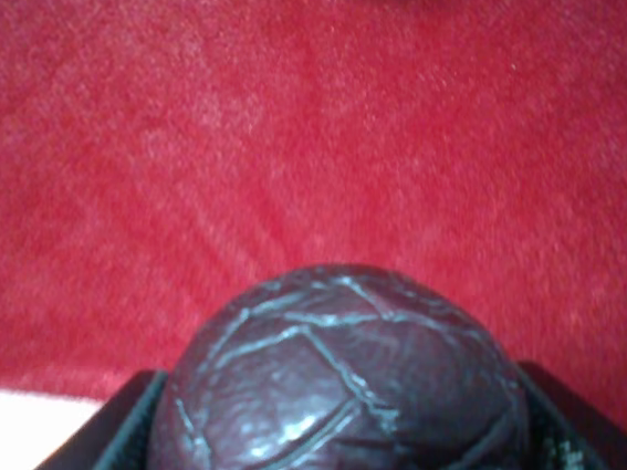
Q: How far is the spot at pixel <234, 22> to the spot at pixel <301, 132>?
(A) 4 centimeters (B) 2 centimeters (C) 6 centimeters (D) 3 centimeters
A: (A) 4 centimeters
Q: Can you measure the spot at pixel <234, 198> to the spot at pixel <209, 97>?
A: 4 centimeters
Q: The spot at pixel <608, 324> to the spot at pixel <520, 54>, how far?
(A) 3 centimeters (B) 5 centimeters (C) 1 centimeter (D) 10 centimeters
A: (D) 10 centimeters
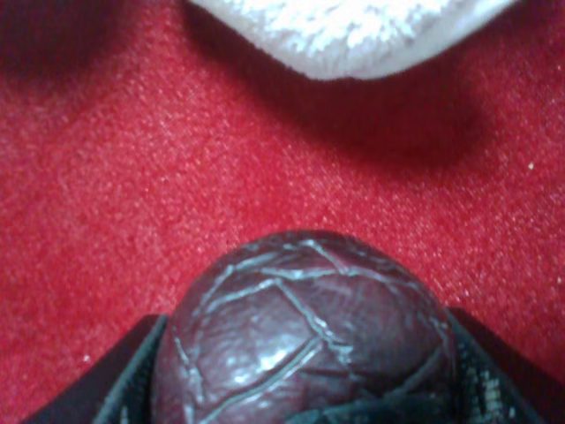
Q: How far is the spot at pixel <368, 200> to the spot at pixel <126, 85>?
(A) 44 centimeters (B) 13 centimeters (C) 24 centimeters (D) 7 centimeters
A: (D) 7 centimeters
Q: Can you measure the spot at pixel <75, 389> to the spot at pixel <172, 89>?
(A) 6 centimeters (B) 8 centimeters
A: (B) 8 centimeters
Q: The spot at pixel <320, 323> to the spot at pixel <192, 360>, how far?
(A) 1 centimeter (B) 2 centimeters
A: (B) 2 centimeters
